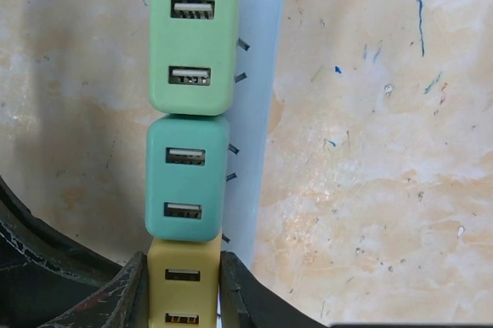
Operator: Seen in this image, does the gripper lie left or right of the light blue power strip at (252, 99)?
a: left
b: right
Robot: a
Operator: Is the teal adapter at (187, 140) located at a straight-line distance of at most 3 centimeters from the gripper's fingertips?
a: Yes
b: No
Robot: b
